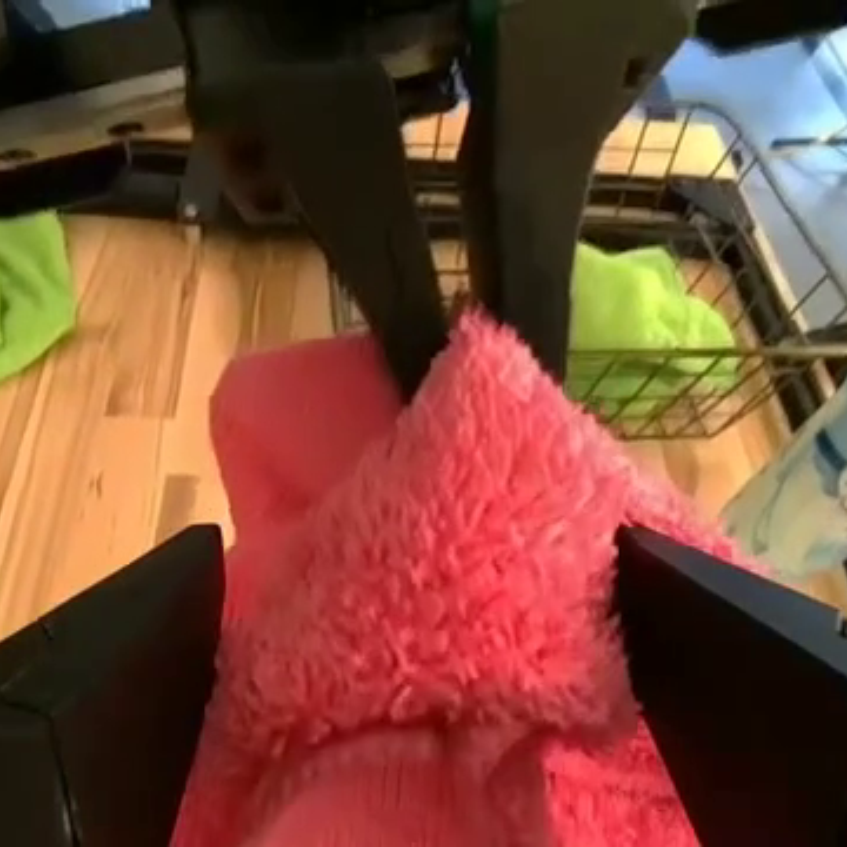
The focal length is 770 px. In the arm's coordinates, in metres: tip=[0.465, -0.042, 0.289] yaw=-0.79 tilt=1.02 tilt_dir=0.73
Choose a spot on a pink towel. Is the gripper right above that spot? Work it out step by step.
Pink towel: pixel (422, 721)
Where the gripper would land: (425, 553)
Offset right in the picture ≈ -0.003 m
Offset up in the picture ≈ -0.024 m
Picture right, in the arm's axes = (cos(yaw), sin(yaw)) = (cos(-0.79), sin(-0.79)) = (0.704, -0.710)
Picture up, in the arm's axes = (-sin(yaw), cos(yaw)) = (0.710, 0.704)
Move = offset right * picture right + offset up * picture up = -0.003 * (0.704, -0.710) + (-0.024) * (0.710, 0.704) = (-0.019, -0.015) m
Target = tip + move = (0.465, -0.042) + (-0.019, -0.015) = (0.446, -0.057) m
Length of the move = sqrt((-0.019)^2 + (-0.015)^2) = 0.024 m
Lined up (within 0.02 m)? 0.024 >= 0.02, so no
